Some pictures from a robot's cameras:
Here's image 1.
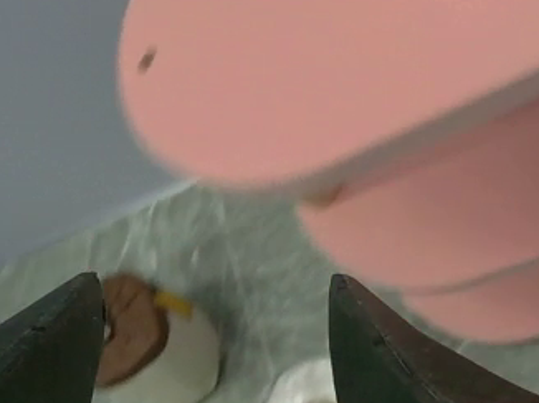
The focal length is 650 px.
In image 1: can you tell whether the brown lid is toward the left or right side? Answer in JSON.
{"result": "left"}
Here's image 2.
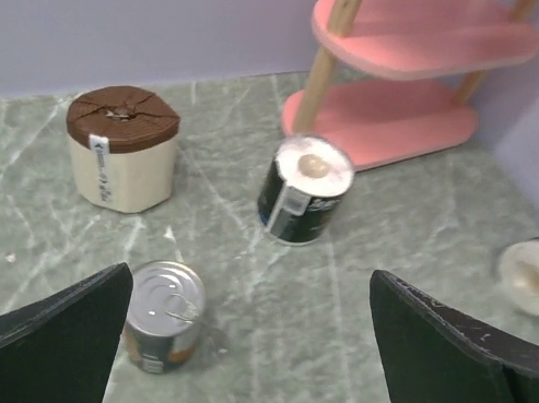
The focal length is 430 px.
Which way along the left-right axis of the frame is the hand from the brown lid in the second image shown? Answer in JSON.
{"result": "right"}
